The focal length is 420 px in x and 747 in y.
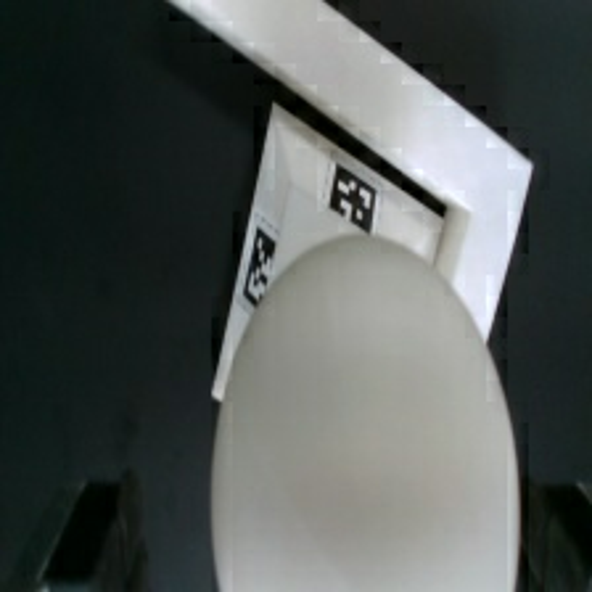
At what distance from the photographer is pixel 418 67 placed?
0.197 meters

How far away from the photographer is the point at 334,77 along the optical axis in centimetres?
16.9

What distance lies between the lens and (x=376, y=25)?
19.5 cm

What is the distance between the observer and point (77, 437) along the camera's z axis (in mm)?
212

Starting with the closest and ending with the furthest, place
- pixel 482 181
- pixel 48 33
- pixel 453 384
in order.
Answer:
pixel 453 384, pixel 482 181, pixel 48 33

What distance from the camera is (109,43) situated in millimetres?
196

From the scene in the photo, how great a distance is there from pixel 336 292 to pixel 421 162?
10.0 centimetres

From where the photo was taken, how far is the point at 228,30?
16.7cm

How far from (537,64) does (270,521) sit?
7.17 inches

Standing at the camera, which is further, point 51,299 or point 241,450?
point 51,299

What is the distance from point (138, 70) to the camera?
0.197 m

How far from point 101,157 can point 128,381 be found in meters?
0.063

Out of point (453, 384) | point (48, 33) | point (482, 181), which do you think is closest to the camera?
point (453, 384)

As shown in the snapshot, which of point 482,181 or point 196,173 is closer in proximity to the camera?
point 482,181

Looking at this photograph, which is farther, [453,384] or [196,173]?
[196,173]

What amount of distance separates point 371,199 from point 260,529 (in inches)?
4.83

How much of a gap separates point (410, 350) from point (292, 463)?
0.028m

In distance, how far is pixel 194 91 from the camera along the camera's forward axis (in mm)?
198

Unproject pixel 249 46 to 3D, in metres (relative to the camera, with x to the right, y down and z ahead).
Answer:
(-0.020, -0.055, 0.167)

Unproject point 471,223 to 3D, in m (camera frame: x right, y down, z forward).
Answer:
(0.072, -0.016, 0.177)

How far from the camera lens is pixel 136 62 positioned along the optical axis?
0.645ft

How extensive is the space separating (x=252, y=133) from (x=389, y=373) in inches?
5.13

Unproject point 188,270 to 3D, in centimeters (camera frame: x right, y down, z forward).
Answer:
(-5.5, -0.6, 20.5)
